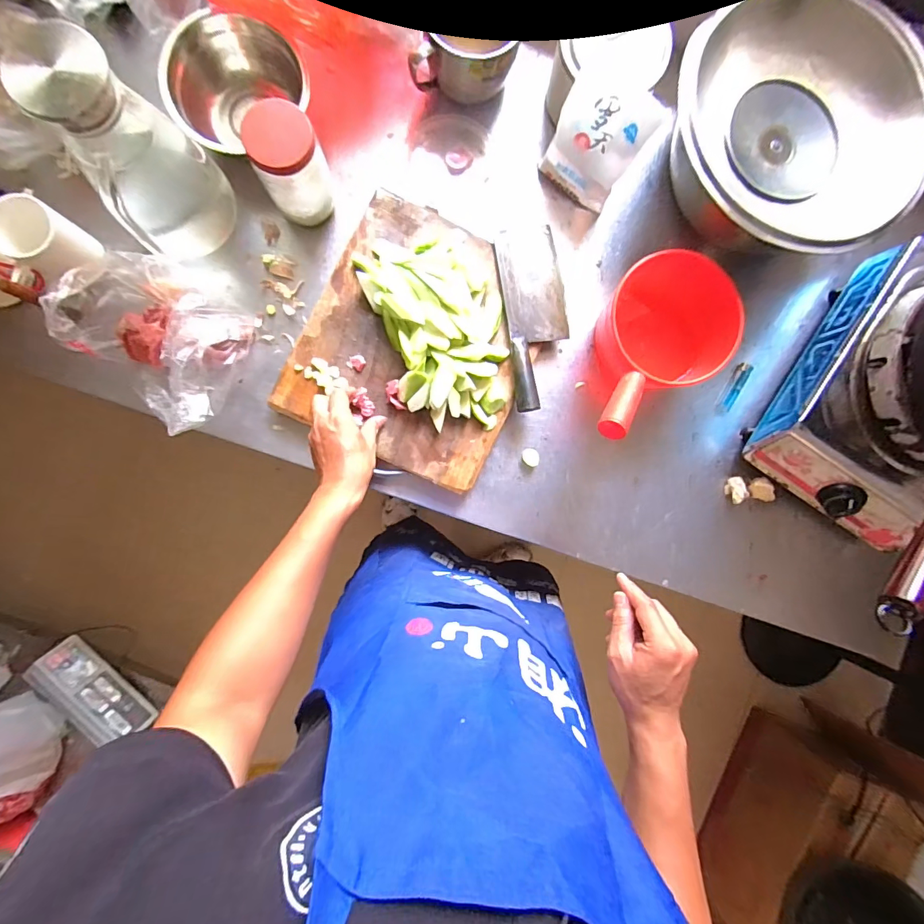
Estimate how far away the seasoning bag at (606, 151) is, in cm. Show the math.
Edge pixels: (641, 87), (567, 194)
True span ≈ 18.1 cm
Span in the image = sqrt((641 - 567)^2 + (194 - 87)^2) = 130 px
Focal length ≈ 430 px
Distance = focal length * true span / span in the image = 430 * 18.1 / 130 = 59.9 cm
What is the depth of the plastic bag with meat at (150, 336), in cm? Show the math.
Edge pixels: (62, 275), (221, 404)
True span ≈ 26.6 cm
Span in the image = sqrt((221 - 62)^2 + (404 - 275)^2) = 205 px
Distance = focal length * true span / span in the image = 430 * 26.6 / 205 = 55.8 cm
